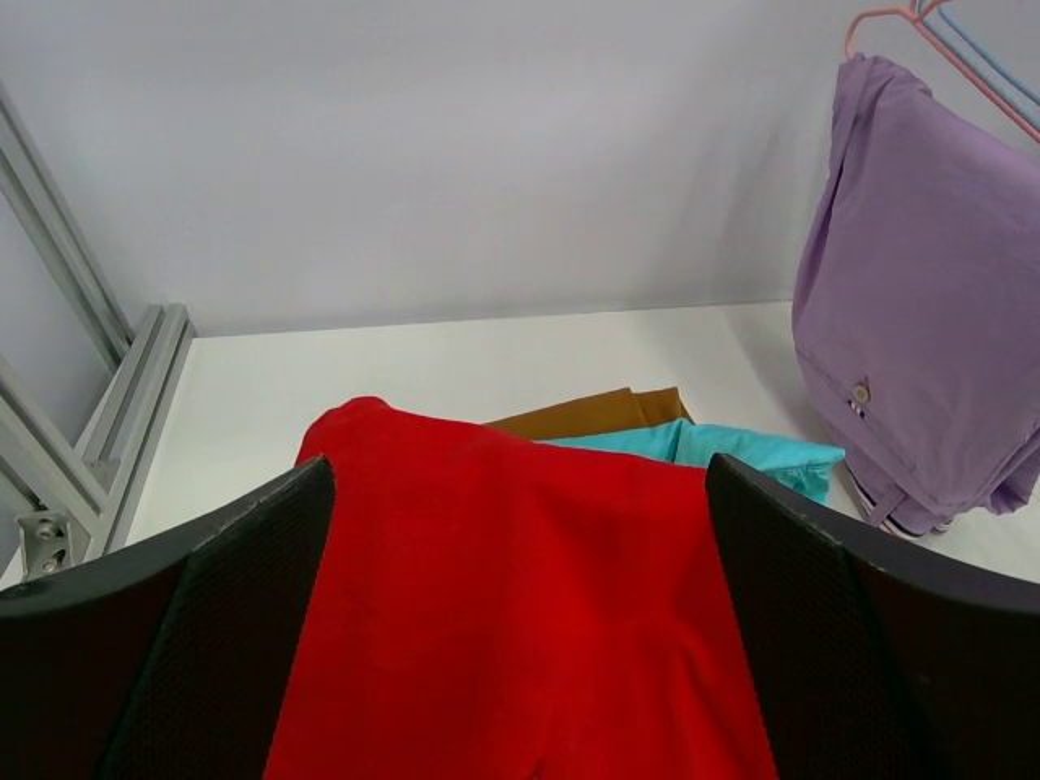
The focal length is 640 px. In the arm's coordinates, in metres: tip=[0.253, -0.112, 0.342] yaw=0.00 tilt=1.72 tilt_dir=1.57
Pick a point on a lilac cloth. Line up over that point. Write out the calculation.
Lilac cloth: pixel (918, 275)
Where the gripper would land: (525, 714)
Gap right in the picture: about 0.264 m
Gap up in the picture: about 0.267 m
Picture right, in the arm's axes = (cos(yaw), sin(yaw)) = (cos(0.00), sin(0.00)) = (1.000, 0.000)
Picture up, in the arm's axes = (-sin(yaw), cos(yaw)) = (0.000, 1.000)
Move = gap right * picture right + gap up * picture up = 0.264 * (1.000, 0.000) + 0.267 * (0.000, 1.000) = (0.264, 0.267) m
Goal = tip + move = (0.253, -0.112) + (0.264, 0.267) = (0.517, 0.155) m
Length of the move = sqrt(0.264^2 + 0.267^2) = 0.375 m
Lined up to begin with (within 0.02 m)? 0.375 >= 0.02, so no
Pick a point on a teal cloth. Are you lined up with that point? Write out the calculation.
Teal cloth: pixel (800, 463)
Where the gripper would land: (525, 714)
Gap right in the picture: about 0.120 m
Gap up in the picture: about 0.085 m
Picture right, in the arm's axes = (cos(yaw), sin(yaw)) = (cos(0.00), sin(0.00)) = (1.000, 0.000)
Picture up, in the arm's axes = (-sin(yaw), cos(yaw)) = (0.000, 1.000)
Move = gap right * picture right + gap up * picture up = 0.120 * (1.000, 0.000) + 0.085 * (0.000, 1.000) = (0.120, 0.085) m
Goal = tip + move = (0.253, -0.112) + (0.120, 0.085) = (0.373, -0.027) m
Length of the move = sqrt(0.120^2 + 0.085^2) = 0.147 m
Lined up (within 0.02 m)? 0.147 >= 0.02, so no
